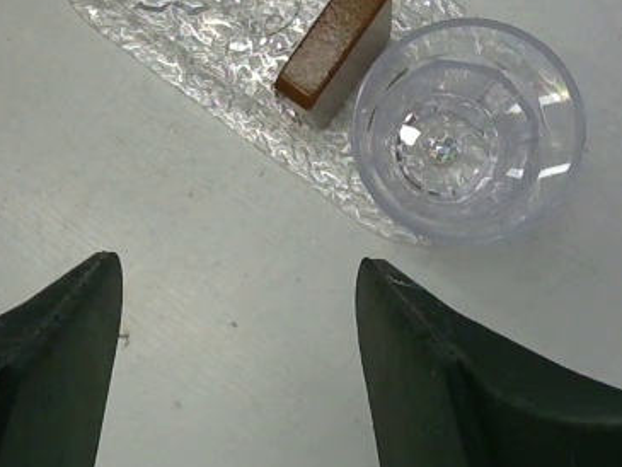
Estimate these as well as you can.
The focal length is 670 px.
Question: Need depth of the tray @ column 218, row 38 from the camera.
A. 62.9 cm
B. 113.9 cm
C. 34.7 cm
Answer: C

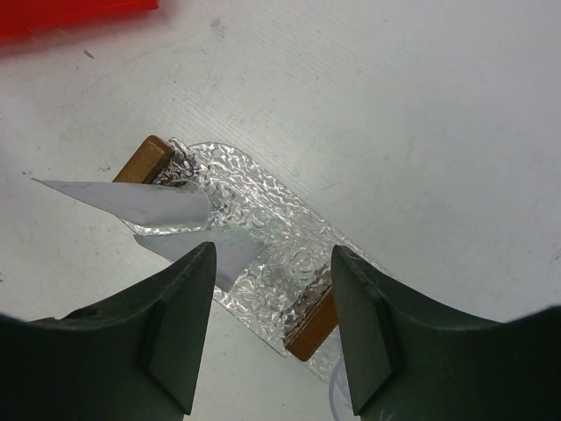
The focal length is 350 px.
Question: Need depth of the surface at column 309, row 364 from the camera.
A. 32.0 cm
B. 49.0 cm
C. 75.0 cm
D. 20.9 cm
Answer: A

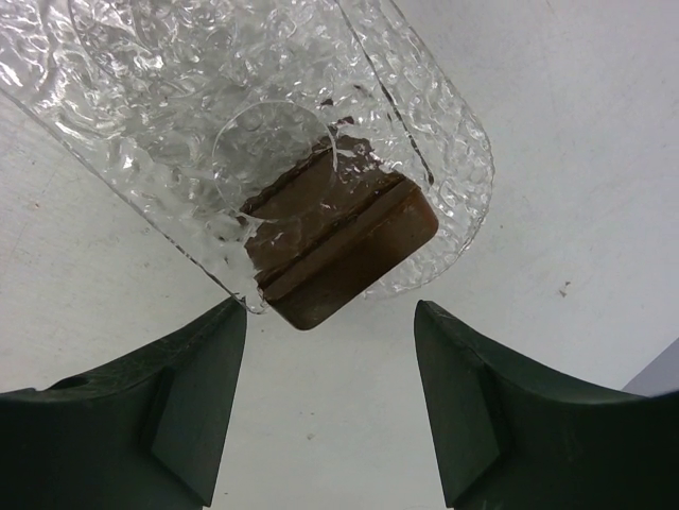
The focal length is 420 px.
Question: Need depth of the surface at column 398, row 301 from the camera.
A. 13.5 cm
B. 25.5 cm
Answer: B

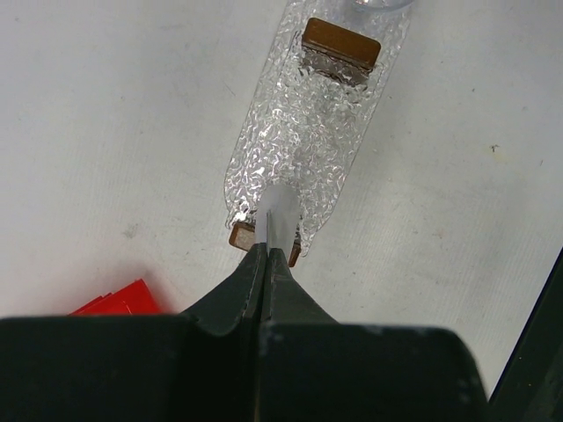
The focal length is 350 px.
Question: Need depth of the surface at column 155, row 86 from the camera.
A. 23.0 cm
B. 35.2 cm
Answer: B

